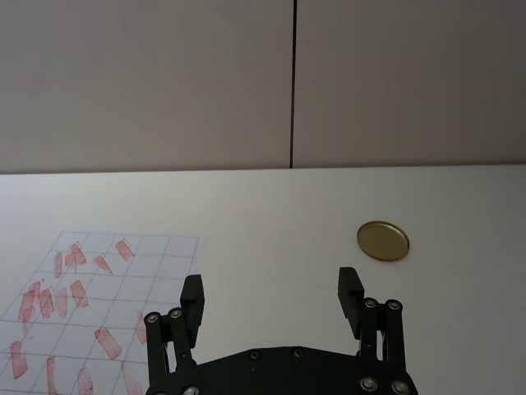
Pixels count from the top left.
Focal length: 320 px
To grasp the brass-coloured disc seen at (383,239), the gripper must open about 6.3 centimetres.
Seen from the camera, the brass-coloured disc seen at (383,239) lies at a depth of 39.9 centimetres.
